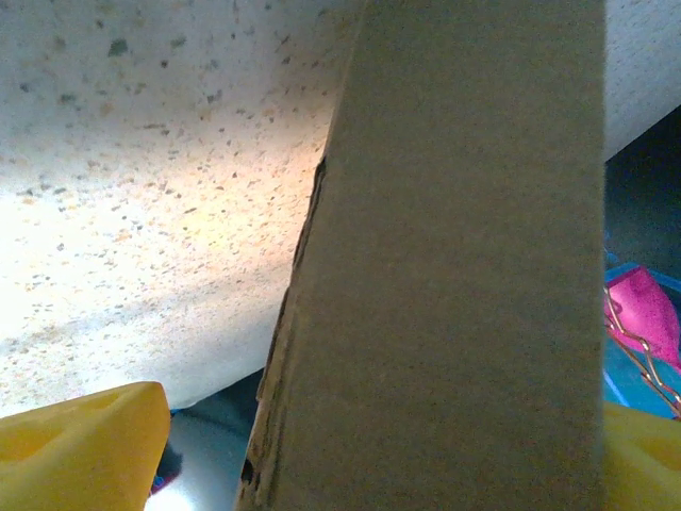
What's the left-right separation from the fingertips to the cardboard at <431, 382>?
13 millimeters to the right.

